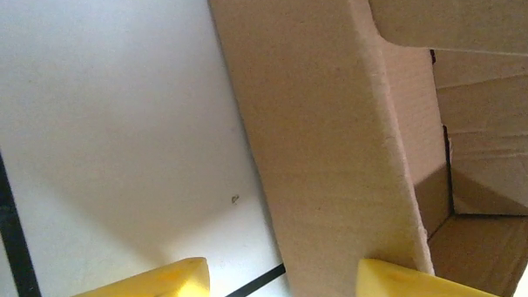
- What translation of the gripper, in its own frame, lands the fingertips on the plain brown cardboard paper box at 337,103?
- right: 13 millimeters, up: 45 millimeters, forward: 11 millimeters
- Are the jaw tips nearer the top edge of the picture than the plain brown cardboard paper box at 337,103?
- no
